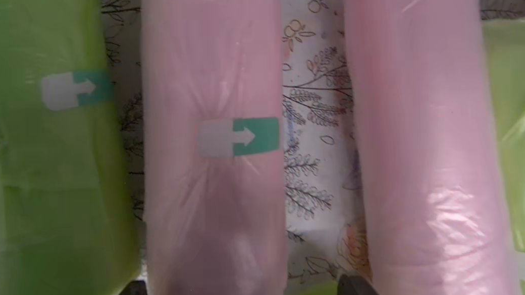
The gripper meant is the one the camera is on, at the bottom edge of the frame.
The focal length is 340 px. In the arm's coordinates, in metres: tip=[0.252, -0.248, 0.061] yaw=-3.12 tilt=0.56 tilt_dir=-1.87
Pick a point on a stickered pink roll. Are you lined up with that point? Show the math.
Stickered pink roll: at (212, 67)
Where the gripper would land: (237, 281)
Offset right in the picture ≈ -0.008 m
Offset up in the picture ≈ 0.059 m
Picture right, in the arm's axes = (cos(yaw), sin(yaw)) = (cos(-3.12), sin(-3.12)) = (-1.000, -0.022)
Picture up, in the arm's axes = (-sin(yaw), cos(yaw)) = (0.022, -1.000)
Move = offset right * picture right + offset up * picture up = -0.008 * (-1.000, -0.022) + 0.059 * (0.022, -1.000) = (0.009, -0.059) m
Target = tip + move = (0.252, -0.248) + (0.009, -0.059) = (0.261, -0.307) m
Length of the move = sqrt(0.009^2 + (-0.059)^2) = 0.060 m
Lined up (within 0.02 m)? 0.060 >= 0.02, so no
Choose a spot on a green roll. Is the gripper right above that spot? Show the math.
Green roll: at (8, 88)
Where the gripper would land: (237, 281)
Offset right in the picture ≈ -0.063 m
Offset up in the picture ≈ 0.053 m
Picture right, in the arm's axes = (cos(yaw), sin(yaw)) = (cos(-3.12), sin(-3.12)) = (-1.000, -0.022)
Picture up, in the arm's axes = (-sin(yaw), cos(yaw)) = (0.022, -1.000)
Move = offset right * picture right + offset up * picture up = -0.063 * (-1.000, -0.022) + 0.053 * (0.022, -1.000) = (0.064, -0.052) m
Target = tip + move = (0.252, -0.248) + (0.064, -0.052) = (0.316, -0.300) m
Length of the move = sqrt(0.064^2 + (-0.052)^2) = 0.082 m
Lined up (within 0.02 m)? 0.082 >= 0.02, so no
